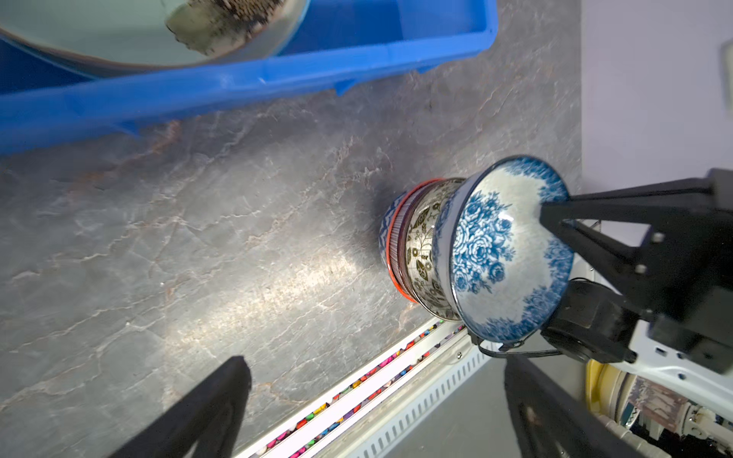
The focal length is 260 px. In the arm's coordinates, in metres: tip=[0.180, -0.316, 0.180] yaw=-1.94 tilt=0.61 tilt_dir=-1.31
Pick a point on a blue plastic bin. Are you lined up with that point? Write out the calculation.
Blue plastic bin: at (342, 53)
Going straight down, the gripper lands at: (277, 264)
Offset right in the picture ≈ 0.020 m
Offset up in the picture ≈ 0.133 m
Picture right, in the arm's axes = (cos(yaw), sin(yaw)) = (cos(-1.94), sin(-1.94)) = (-0.361, -0.933)
Picture up, in the arm's axes = (-sin(yaw), cos(yaw)) = (0.933, -0.361)
Move = offset right × picture right + offset up × picture up = 0.020 × (-0.361, -0.933) + 0.133 × (0.933, -0.361) = (0.117, -0.067) m
Target = tip + move = (0.180, -0.316) + (0.117, -0.067) = (0.297, -0.383) m
Length of the move = √(0.117² + (-0.067)²) = 0.135 m
Lined up (within 0.02 m)? 0.135 ≥ 0.02, so no
